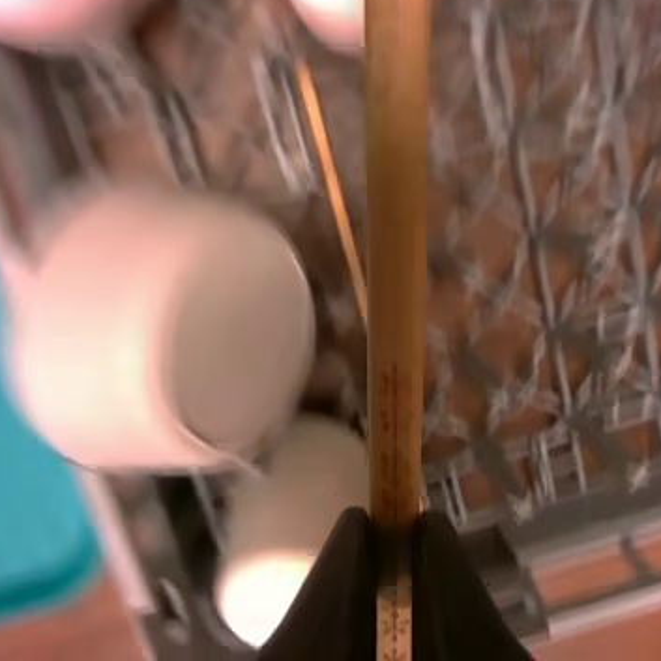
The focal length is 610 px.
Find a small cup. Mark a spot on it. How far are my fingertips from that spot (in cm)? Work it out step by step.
Where the fingertips would meet: at (390, 544), depth: about 9.5 cm
Small cup: at (158, 345), depth: about 18.7 cm
Ahead = object depth - fingertip depth = 18.7 - 9.5 = 9.2 cm
Right of the fingertips: about -7.2 cm
Down from the fingertips: about -2.7 cm
Total distance = sqrt(ahead^2 + right^2 + down^2) = sqrt(9.2^2 + (-7.2)^2 + (-2.7)^2) = 12.0 cm
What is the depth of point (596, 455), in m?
0.34
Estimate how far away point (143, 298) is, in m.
0.18
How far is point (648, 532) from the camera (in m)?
0.30
